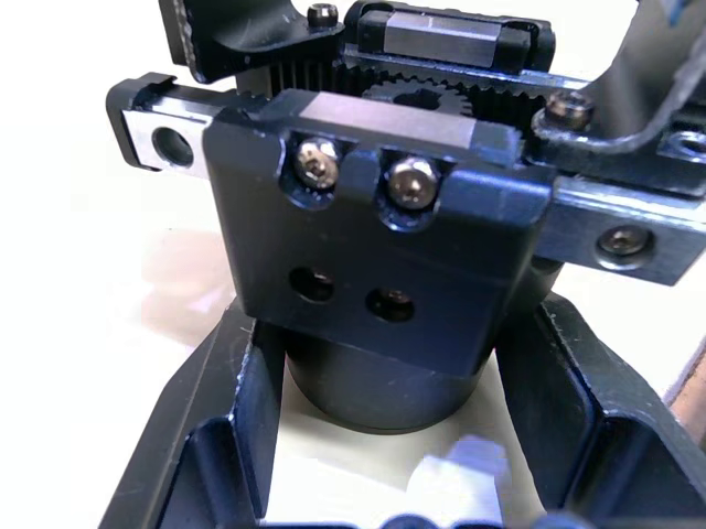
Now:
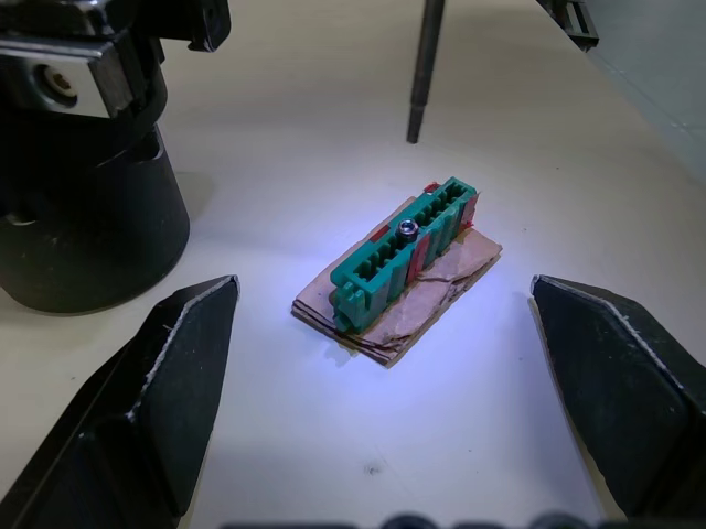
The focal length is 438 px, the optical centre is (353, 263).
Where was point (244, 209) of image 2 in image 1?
hidden
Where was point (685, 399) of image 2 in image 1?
on the gripper
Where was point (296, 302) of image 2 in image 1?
hidden
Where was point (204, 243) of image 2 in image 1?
hidden
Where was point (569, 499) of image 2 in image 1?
out of view
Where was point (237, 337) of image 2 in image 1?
hidden
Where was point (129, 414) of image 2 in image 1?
on the gripper
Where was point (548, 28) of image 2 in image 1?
out of view
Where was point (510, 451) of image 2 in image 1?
out of view
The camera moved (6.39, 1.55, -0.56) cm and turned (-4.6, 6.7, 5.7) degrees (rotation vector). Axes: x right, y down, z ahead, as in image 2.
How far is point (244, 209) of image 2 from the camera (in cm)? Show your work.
In image 1: hidden, so can't triangulate
Depth ≈ 12.5 cm
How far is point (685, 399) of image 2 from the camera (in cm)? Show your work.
In image 1: it moves with the camera, so can't triangulate
Depth ≈ 5.8 cm
